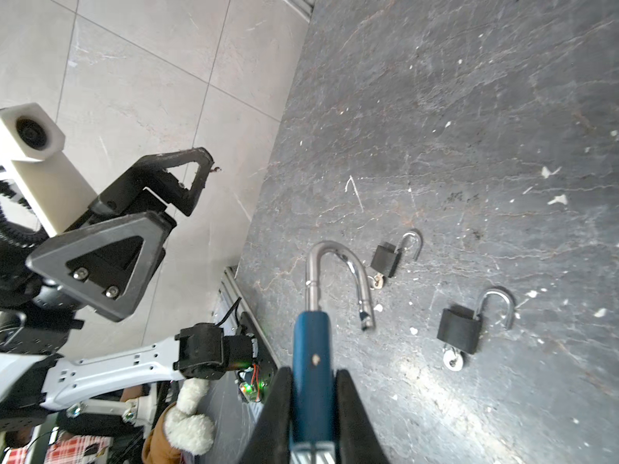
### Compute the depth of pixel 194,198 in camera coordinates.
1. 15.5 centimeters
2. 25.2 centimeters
2. 25.2 centimeters

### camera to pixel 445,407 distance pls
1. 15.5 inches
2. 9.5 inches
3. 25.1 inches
2. 9.5 inches

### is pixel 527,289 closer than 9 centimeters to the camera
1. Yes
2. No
2. No

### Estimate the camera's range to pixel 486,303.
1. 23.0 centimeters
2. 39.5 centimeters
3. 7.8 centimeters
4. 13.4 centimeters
1. 23.0 centimeters

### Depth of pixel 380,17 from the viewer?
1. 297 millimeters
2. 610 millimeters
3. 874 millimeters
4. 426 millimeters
4. 426 millimeters

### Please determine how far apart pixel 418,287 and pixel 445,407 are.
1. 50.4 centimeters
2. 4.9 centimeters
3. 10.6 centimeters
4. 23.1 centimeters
3. 10.6 centimeters

